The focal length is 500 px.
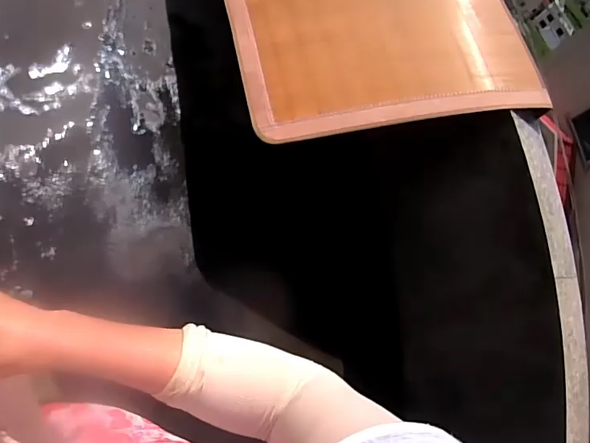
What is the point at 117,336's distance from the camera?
332mm

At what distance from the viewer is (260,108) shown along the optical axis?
1.269 metres

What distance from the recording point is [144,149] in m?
1.471

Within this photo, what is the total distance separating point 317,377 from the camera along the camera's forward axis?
37.5 cm

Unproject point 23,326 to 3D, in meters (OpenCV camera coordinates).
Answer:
(-0.181, 0.073, 0.294)

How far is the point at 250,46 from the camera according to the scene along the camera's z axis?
131.4 centimetres

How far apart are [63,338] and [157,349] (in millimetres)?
69

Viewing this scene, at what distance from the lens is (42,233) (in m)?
1.211

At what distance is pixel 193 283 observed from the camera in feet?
4.571

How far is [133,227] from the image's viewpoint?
1345 millimetres

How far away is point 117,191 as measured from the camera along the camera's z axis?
1.368 m

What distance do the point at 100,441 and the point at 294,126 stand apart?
868mm

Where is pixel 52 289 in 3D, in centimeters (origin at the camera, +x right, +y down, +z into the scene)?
(-63.1, 18.1, 118.3)

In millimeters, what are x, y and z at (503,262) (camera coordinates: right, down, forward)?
(635, 107, 1382)
